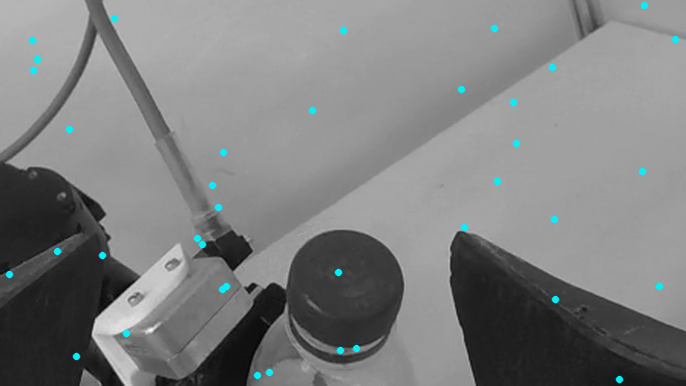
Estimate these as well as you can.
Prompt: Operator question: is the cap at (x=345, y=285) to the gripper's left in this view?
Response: no

